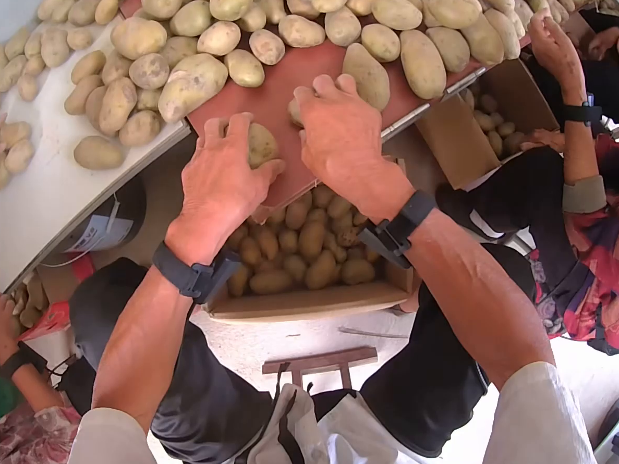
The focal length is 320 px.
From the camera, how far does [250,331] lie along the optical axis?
0.824m

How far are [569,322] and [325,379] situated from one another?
64.0 centimetres

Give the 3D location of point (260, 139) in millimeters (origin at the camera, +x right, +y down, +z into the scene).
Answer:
(-58, -112, 372)

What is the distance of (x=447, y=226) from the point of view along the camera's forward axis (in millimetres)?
277

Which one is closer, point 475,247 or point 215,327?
point 475,247

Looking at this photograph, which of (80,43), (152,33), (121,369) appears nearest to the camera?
(121,369)

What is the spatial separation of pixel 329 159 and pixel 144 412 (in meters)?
0.331

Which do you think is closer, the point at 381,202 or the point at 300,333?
the point at 381,202

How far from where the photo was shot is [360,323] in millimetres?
817

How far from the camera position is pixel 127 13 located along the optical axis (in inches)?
17.57

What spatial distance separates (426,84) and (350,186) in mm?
223

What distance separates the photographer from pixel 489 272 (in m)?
0.258

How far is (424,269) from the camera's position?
0.944 feet

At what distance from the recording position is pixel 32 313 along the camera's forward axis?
1.877 feet

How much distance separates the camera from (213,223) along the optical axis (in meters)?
0.293

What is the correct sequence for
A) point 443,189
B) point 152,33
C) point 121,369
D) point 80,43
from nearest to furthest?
1. point 121,369
2. point 152,33
3. point 80,43
4. point 443,189

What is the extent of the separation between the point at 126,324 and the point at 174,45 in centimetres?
38.3

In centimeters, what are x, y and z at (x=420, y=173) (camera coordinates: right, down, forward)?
(30.8, -15.6, 83.3)

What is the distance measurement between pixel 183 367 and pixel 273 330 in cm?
47.0

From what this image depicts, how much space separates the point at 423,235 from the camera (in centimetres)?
27.6

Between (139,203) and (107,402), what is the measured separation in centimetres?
64.3

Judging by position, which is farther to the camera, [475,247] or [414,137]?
[414,137]

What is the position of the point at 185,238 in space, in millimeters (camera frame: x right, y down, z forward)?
(-116, 7, 286)
